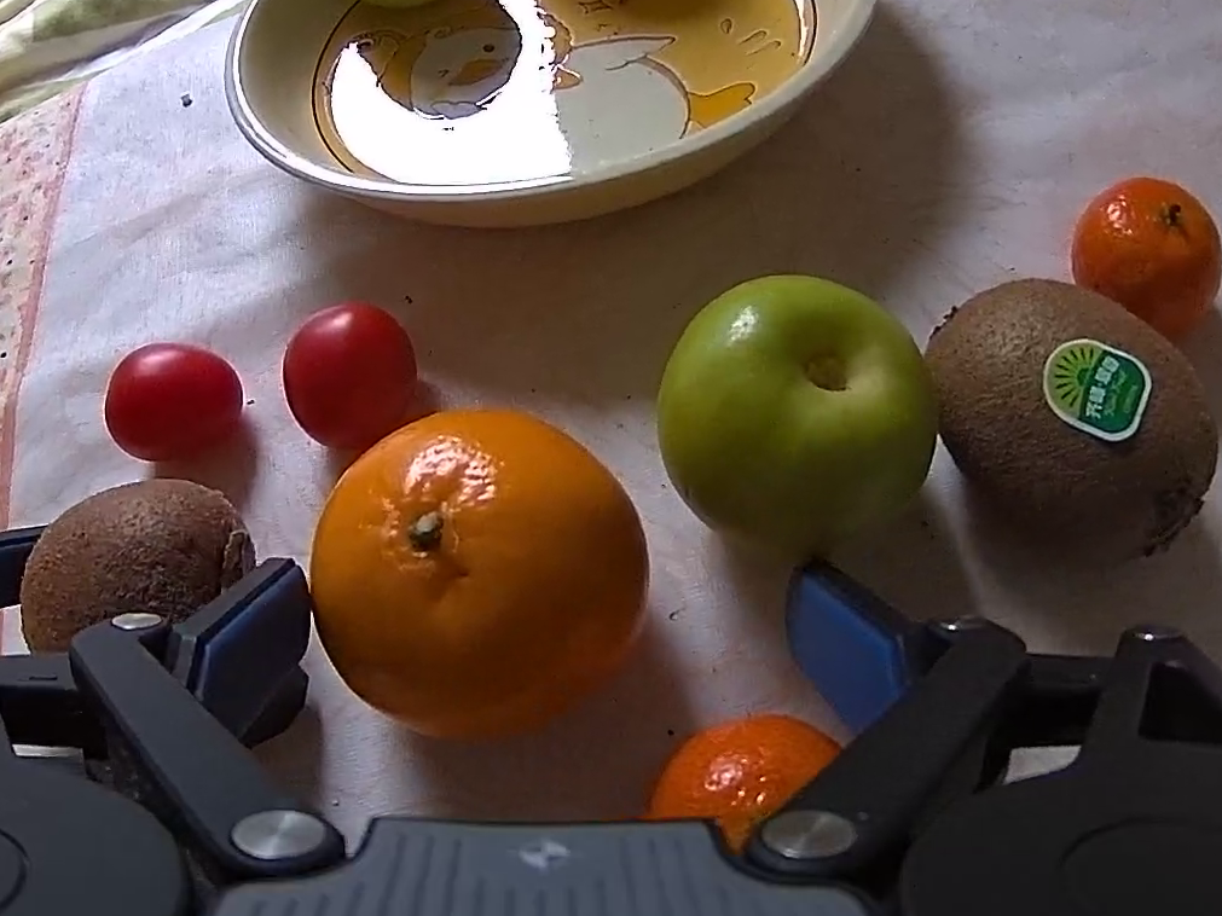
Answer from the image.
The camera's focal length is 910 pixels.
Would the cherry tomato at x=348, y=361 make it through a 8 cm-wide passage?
yes
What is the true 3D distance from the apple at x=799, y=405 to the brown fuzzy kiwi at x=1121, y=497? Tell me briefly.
Roughly 6.3 cm in a straight line.
